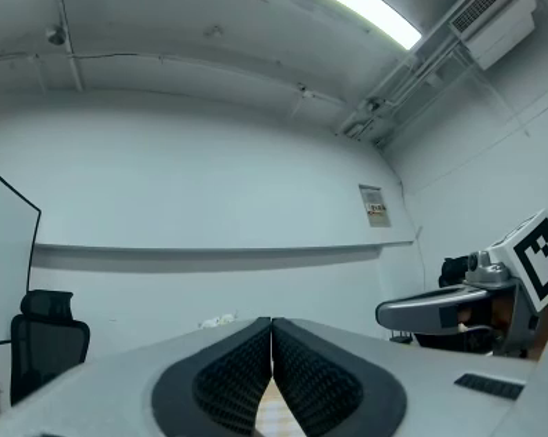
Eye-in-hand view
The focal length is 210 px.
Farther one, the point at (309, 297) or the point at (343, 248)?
point at (343, 248)

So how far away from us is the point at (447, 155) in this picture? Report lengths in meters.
2.08

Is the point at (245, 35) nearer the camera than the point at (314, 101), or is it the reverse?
point at (245, 35)

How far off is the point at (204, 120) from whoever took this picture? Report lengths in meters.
1.89

